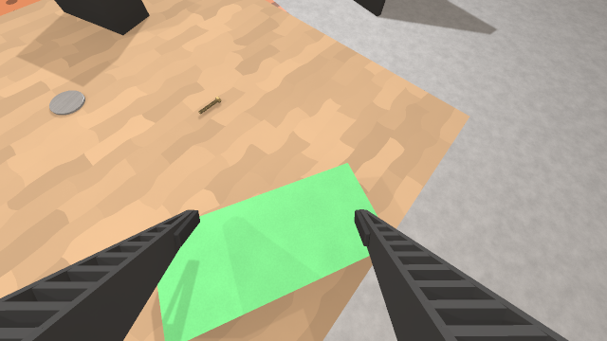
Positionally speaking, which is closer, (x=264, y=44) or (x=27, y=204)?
(x=27, y=204)

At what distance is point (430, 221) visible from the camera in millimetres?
1121

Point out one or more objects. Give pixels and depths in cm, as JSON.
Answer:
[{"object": "block", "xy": [262, 251], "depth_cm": 12.3}, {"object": "coin", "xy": [66, 102], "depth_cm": 19.0}, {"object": "bolt", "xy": [210, 105], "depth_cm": 19.4}]

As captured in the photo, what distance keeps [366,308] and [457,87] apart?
4.775 feet

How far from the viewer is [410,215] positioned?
112.9cm

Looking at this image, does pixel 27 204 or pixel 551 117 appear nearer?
pixel 27 204

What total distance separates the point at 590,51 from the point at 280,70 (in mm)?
2795

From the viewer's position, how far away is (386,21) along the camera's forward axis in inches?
71.37

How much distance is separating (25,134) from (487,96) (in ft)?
6.493

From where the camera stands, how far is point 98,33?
23.2 centimetres

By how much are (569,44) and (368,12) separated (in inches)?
61.00

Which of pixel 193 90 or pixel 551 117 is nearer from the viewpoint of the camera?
pixel 193 90

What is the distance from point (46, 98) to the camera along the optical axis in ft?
0.636

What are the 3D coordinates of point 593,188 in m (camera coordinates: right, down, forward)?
(1.541, 0.093, 1.243)

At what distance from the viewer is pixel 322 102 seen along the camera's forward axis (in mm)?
206

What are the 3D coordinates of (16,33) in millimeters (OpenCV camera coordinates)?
(-278, -133, 226)

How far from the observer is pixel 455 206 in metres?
1.161

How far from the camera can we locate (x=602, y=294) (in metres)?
1.012
